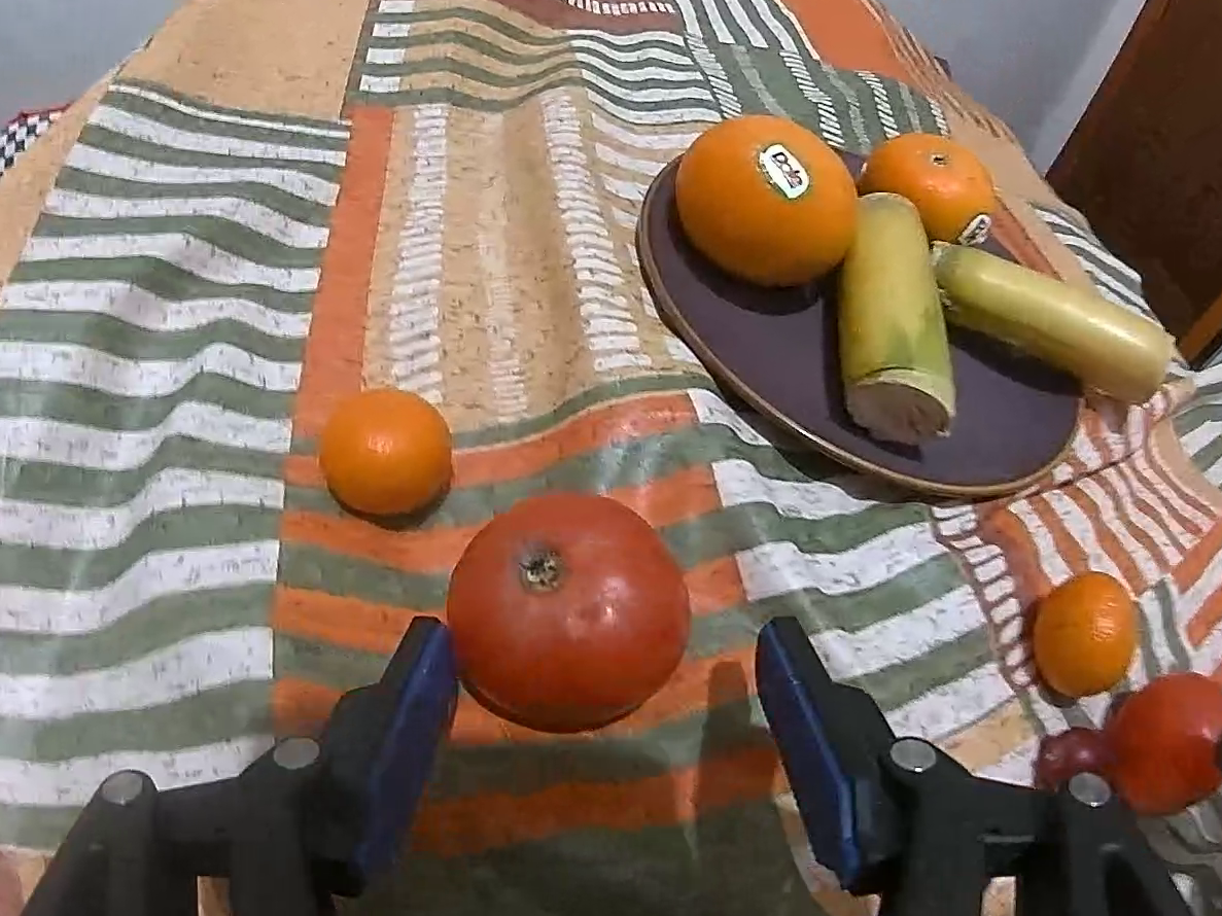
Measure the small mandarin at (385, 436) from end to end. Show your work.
Real size ≈ 3.5 cm
Endpoints: (385, 388), (385, 525)
Size in the image = 525 − 388 = 137 px
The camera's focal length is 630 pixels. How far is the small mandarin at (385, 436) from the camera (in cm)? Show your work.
Distance = focal length × real size / size in the image = 630 × 3.5 / 137 = 16.1 cm
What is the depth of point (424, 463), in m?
0.155
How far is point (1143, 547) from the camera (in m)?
0.183
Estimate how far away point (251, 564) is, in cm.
13.0
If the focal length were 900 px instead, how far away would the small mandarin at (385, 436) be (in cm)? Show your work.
Distance = focal length × real size / size in the image = 900 × 3.5 / 137 = 23.0 cm
